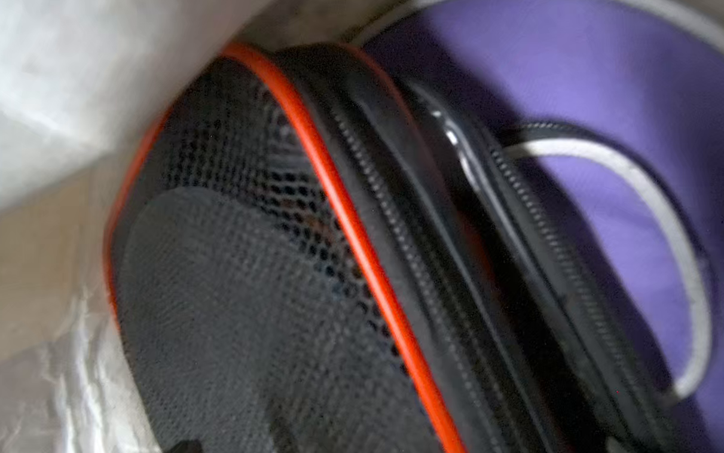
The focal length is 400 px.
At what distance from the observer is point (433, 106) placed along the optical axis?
10.5 centimetres

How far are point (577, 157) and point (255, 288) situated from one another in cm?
9.9

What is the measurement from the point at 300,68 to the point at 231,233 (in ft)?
0.157

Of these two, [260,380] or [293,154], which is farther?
[260,380]

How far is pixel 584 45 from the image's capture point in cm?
10.6

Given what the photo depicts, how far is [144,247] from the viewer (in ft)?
0.503

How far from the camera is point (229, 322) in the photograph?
13.0 cm

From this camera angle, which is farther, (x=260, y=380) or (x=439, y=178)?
(x=260, y=380)

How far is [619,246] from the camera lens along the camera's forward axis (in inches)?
4.23

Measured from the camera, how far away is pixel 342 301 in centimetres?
10.1

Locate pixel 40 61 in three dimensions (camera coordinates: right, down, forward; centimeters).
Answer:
(-5.5, -2.7, 7.7)

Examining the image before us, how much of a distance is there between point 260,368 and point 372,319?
0.048 meters

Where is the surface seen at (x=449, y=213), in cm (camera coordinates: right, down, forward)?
(2.1, -0.3, 9.4)

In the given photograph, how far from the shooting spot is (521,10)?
0.370 ft

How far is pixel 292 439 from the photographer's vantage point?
0.393 ft

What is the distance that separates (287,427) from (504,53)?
0.121 meters

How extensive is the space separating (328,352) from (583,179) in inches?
3.32

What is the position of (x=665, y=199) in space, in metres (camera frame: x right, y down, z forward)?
(0.083, -0.007, 0.100)

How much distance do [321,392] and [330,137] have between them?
63mm

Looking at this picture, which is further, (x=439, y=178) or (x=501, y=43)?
(x=501, y=43)

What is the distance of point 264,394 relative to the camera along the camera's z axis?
0.125 meters
